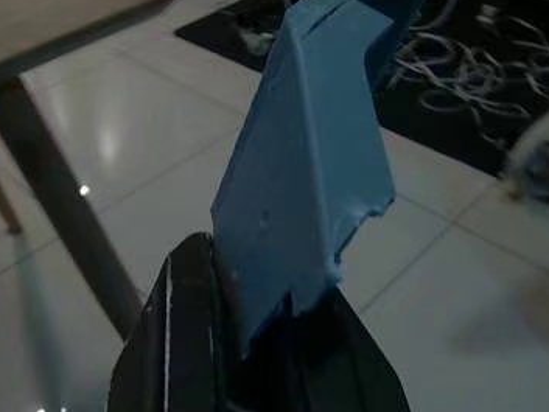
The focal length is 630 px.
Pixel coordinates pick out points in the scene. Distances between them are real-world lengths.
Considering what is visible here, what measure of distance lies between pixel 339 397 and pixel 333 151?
0.087 feet

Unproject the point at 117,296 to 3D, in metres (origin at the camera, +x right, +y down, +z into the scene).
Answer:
(-0.180, 0.103, 0.719)

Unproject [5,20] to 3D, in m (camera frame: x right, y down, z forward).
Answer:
(-0.203, -0.140, 0.449)

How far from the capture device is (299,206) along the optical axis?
0.232ft

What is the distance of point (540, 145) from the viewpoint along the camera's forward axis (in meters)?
0.793

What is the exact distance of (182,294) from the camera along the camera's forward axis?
0.084 m

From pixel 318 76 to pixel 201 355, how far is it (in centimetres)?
3.7

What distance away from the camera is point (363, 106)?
0.077 m

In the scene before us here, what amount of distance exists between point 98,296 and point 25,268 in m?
0.553

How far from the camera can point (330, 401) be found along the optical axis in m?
0.071

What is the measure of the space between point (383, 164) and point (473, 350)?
41.24 inches

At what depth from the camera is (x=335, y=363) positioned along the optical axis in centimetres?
7.4

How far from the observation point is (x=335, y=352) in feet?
0.245

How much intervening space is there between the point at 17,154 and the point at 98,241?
147mm

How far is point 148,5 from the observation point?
479 millimetres

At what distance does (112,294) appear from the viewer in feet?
2.343

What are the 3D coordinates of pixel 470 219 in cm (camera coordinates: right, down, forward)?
(36.6, 2.3, 127.1)
